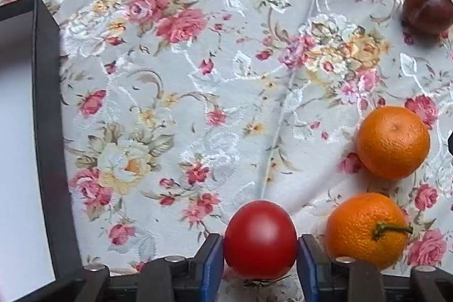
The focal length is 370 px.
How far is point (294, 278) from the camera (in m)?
0.19
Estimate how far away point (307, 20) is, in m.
0.22
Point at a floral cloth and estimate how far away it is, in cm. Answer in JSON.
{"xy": [220, 75], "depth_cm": 20.6}
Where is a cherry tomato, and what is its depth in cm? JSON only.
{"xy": [261, 241], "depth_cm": 13.5}
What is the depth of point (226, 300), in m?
0.18
